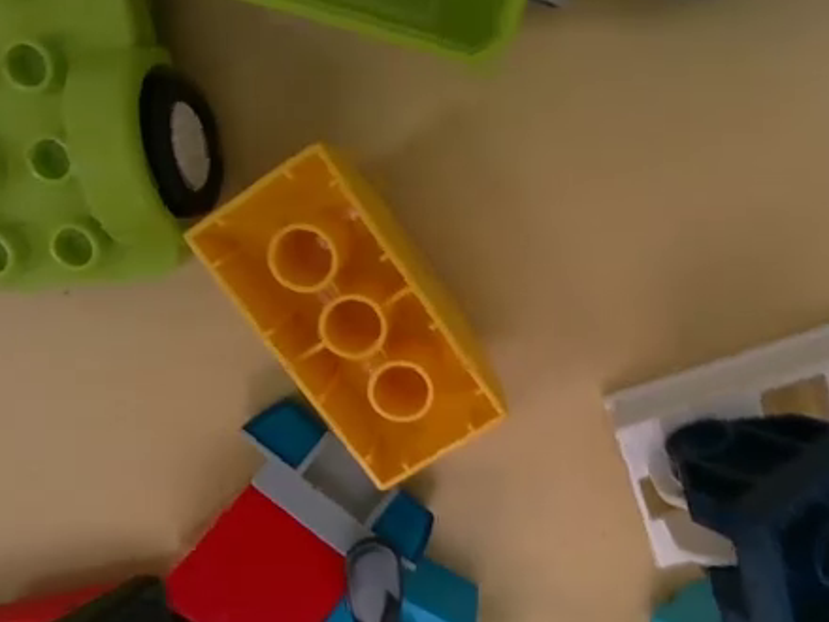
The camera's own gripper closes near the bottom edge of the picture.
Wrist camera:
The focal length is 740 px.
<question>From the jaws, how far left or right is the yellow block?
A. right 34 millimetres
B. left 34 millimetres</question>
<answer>B</answer>
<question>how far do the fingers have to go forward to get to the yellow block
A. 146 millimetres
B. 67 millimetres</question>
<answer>B</answer>
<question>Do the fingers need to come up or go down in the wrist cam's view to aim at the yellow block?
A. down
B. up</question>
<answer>B</answer>
